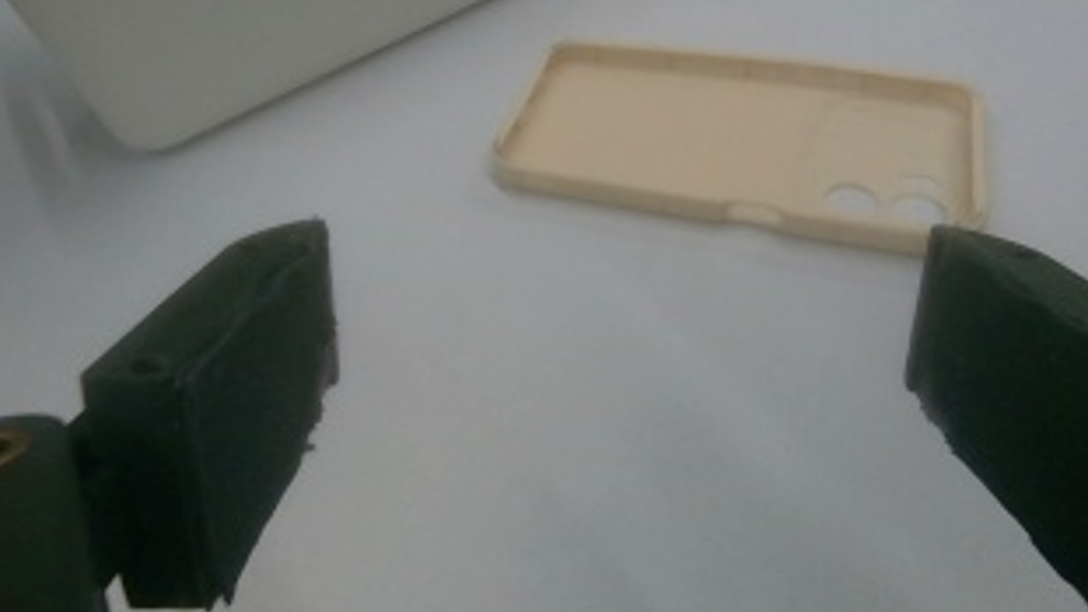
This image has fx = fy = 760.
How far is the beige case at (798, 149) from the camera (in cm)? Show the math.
True span ≈ 16.9 cm
Endpoints: (520, 111), (981, 175)
Span in the image = sqrt((981 - 520)^2 + (175 - 111)^2) = 465 px
Depth = focal length * true span / span in the image = 760 * 16.9 / 465 = 27.6 cm
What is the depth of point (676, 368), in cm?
22.3
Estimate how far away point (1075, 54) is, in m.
0.297
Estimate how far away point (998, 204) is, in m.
0.251
